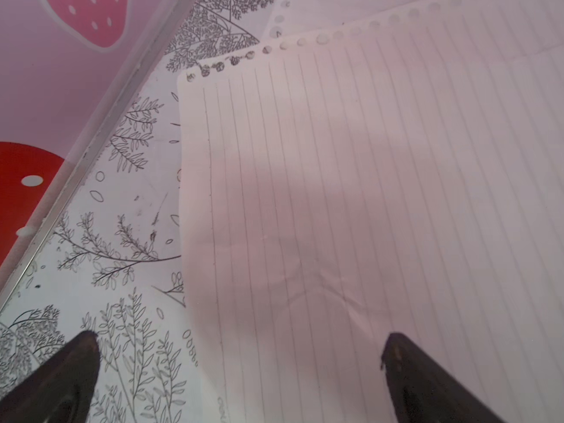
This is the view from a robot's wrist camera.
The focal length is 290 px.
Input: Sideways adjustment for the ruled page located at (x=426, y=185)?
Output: right by 78 millimeters
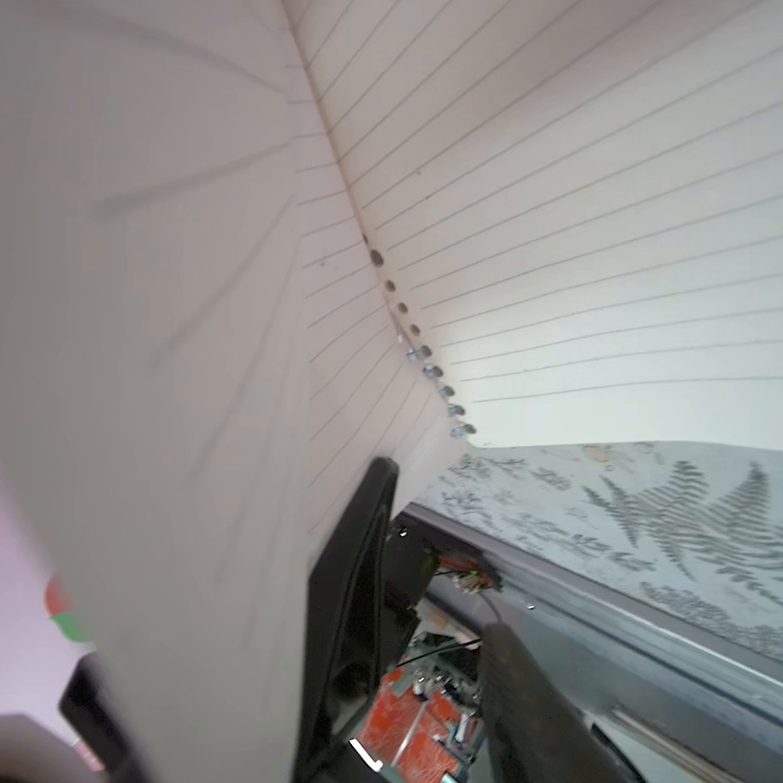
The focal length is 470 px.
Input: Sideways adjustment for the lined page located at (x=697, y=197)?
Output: right by 81 millimeters
